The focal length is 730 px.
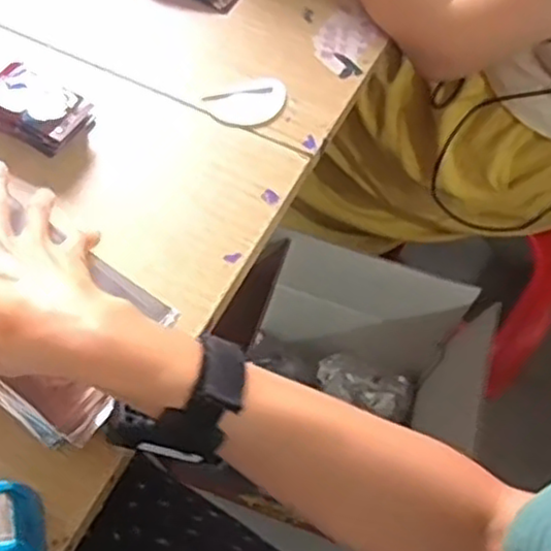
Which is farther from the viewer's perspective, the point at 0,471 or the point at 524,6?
the point at 524,6

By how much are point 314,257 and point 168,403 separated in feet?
2.507

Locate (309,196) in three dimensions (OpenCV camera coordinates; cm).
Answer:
(5.1, -12.2, 113.0)

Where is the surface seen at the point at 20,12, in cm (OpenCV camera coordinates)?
(-25.1, -25.9, 68.7)

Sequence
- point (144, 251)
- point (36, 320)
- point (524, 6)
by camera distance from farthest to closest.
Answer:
point (524, 6) > point (144, 251) > point (36, 320)

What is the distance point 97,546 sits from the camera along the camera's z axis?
1.821ft

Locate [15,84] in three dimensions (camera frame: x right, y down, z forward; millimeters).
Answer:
(-205, -152, 554)

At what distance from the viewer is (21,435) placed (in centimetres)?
43.5

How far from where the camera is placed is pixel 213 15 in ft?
2.269

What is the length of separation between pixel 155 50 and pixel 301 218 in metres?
0.533

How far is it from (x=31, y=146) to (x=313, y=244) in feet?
1.923

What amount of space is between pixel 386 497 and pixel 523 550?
67 mm

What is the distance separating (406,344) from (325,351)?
0.452ft

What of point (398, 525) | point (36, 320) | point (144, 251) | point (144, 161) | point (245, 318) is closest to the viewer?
point (36, 320)

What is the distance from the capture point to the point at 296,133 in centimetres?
61.2

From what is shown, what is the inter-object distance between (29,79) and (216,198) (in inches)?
7.08

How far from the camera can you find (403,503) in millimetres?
389

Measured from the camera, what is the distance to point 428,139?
3.102ft

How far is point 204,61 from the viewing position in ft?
2.195

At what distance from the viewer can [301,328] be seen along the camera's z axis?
1270 millimetres

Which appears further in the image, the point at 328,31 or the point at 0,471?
the point at 328,31

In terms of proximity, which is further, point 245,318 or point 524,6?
point 245,318

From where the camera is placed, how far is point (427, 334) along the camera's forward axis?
4.039 ft
